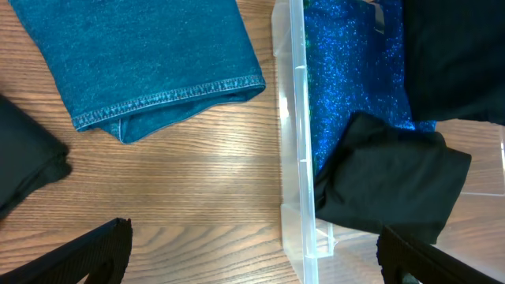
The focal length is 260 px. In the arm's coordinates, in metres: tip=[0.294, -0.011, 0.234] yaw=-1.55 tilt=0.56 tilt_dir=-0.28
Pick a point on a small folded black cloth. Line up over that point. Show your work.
Small folded black cloth: at (24, 170)
Where the gripper would land: (218, 181)
Offset right in the picture ~ -0.206 m
Offset up in the picture ~ 0.015 m
Picture right, in the arm's axes = (cos(yaw), sin(yaw)) = (cos(-1.55), sin(-1.55)) = (0.021, -1.000)
Picture up, in the arm's axes = (-sin(yaw), cos(yaw)) = (1.000, 0.021)
Move = offset right * picture right + offset up * picture up = -0.206 * (0.021, -1.000) + 0.015 * (1.000, 0.021) = (0.011, 0.206) m
New position = tip + move = (0.294, -0.011) + (0.011, 0.206) = (0.305, 0.195) m
Length of the move = sqrt(0.011**2 + 0.206**2) = 0.206 m
Lined up to begin with (within 0.02 m)? 0.206 >= 0.02, so no
